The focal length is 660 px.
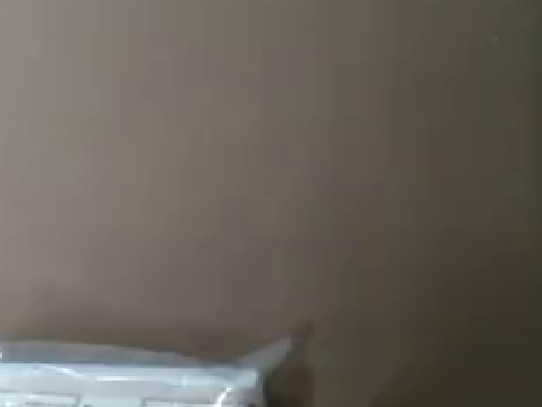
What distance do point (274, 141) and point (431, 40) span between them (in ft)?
0.16

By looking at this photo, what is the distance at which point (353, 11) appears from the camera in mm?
181

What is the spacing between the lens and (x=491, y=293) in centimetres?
17.5

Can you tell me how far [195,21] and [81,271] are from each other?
0.07 meters

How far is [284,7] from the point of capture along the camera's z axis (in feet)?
0.59

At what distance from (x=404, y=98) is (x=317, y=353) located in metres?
0.07

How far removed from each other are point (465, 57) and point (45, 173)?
0.365 feet

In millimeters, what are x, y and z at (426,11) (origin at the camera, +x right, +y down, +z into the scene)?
(39, -48, 183)

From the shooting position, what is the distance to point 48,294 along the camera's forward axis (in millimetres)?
160

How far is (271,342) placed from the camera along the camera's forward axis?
0.545ft

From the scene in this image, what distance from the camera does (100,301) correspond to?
6.37 inches

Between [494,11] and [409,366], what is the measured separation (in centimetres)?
9.3

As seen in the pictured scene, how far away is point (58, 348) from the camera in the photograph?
0.16 metres

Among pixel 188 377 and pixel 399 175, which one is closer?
pixel 188 377

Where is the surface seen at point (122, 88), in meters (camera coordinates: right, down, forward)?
(-0.038, -0.029, 0.170)

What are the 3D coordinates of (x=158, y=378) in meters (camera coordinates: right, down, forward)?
(-0.026, 0.040, 0.148)

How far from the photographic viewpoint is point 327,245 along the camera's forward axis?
0.17 metres

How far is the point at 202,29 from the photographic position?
17.5 centimetres

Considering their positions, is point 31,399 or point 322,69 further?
point 322,69

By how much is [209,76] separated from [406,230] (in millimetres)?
63
